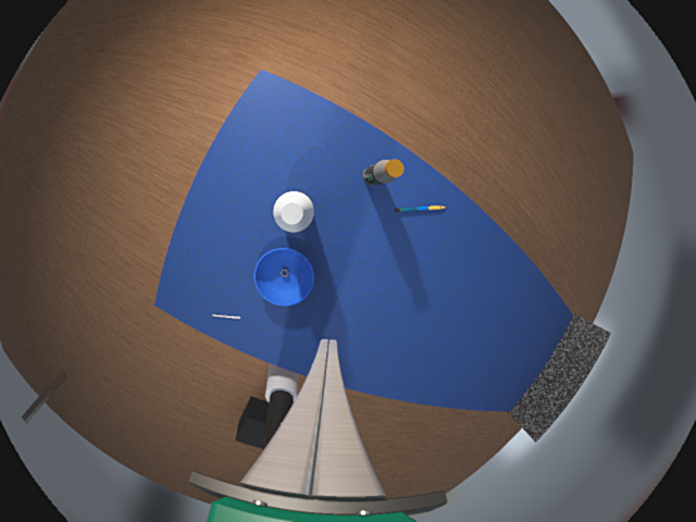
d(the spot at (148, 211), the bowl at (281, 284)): 113.8 centimetres.
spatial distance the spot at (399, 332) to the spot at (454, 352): 23.1 centimetres.
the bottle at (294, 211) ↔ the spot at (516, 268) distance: 69.4 centimetres.
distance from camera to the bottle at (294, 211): 31.1 centimetres.
